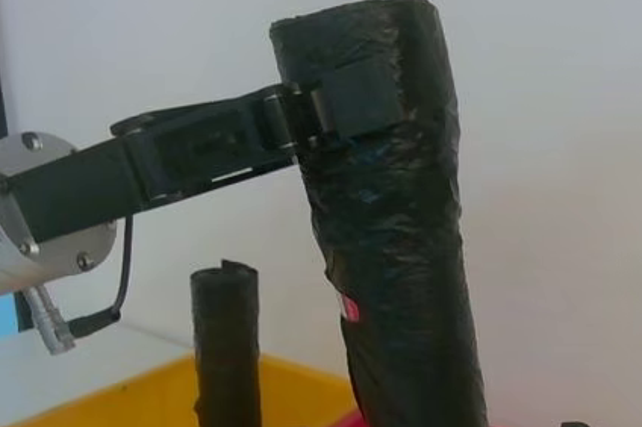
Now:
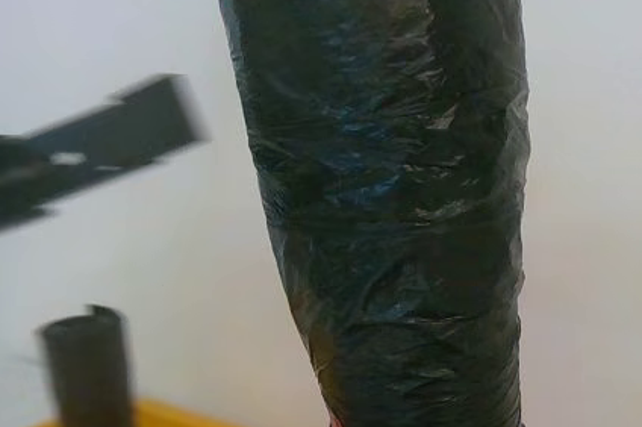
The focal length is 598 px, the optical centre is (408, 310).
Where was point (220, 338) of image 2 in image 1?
[307, 300]
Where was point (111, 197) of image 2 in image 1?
hidden
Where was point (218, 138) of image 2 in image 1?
hidden
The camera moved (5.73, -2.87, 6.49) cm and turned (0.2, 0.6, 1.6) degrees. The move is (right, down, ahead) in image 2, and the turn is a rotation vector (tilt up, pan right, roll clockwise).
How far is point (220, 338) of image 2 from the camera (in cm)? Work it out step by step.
Match in image 1: (307, 300)
Lens distortion: small
Without the rotation = (307, 300) rotated by (-0.2, -0.6, -1.6) degrees = (300, 305)
Parallax in x = 300 − 220 = 80 px
Pixels from centre = 300 − 408 = -108 px
Depth = (focal length × move right − pixels from centre × move ahead) ÷ parallax = (598 × 5.73 − (-108) × 6.49) ÷ 80 = (3426.54 − (-700.92)) ÷ 80 = 4127.46 ÷ 80 = 51.6 cm
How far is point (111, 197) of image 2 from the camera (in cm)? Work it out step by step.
Match in image 1: hidden, so can't triangulate
Depth by eye ≈ 52.7 cm
